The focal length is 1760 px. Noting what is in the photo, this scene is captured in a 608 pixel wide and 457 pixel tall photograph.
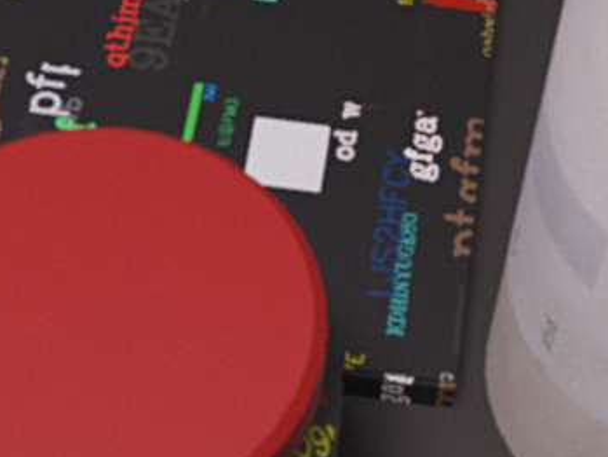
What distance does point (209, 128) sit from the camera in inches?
15.64

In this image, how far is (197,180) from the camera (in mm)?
283

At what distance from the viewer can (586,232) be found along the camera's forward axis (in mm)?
291

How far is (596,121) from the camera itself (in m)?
0.271

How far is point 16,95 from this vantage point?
401 mm

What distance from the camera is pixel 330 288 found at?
37.5cm

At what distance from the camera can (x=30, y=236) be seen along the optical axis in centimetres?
27.7

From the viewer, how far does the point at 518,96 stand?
417 millimetres

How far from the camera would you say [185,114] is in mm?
399
